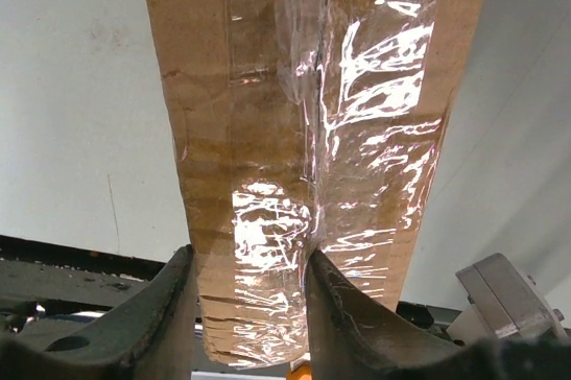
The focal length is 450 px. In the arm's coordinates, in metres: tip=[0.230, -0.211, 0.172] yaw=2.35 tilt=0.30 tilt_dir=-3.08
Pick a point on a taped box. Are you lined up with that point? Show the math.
Taped box: pixel (312, 42)
Going straight down, the gripper lands at: (254, 258)
Gap right in the image: about 0.013 m
Gap up in the image: about 0.073 m
Image right, in the arm's axes = (cos(yaw), sin(yaw)) = (cos(2.35), sin(2.35)) = (-0.703, 0.711)
Image up, in the arm's axes = (-sin(yaw), cos(yaw)) = (-0.711, -0.703)
Move = gap right * image right + gap up * image up = 0.013 * (-0.703, 0.711) + 0.073 * (-0.711, -0.703) = (-0.061, -0.042) m
New position = tip + move = (0.230, -0.211) + (-0.061, -0.042) = (0.169, -0.253) m
Distance to move = sqrt((-0.061)^2 + (-0.042)^2) = 0.074 m
Lined up (within 0.02 m)? 0.074 >= 0.02, so no
